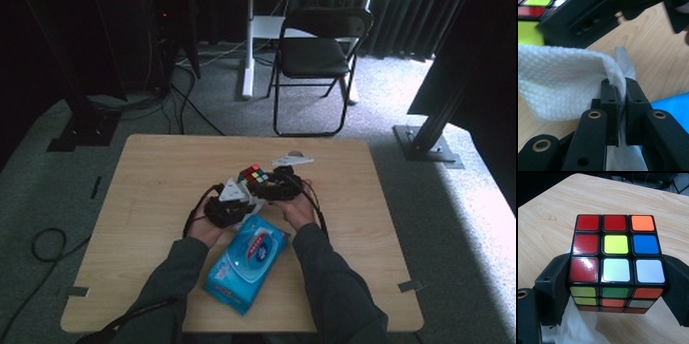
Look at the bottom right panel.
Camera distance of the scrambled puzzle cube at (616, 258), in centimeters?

8.1

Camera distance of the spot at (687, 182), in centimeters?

143.9

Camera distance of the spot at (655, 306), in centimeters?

18.9

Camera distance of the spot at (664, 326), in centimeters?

17.4

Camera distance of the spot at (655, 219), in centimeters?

28.8

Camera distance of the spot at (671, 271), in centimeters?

7.5

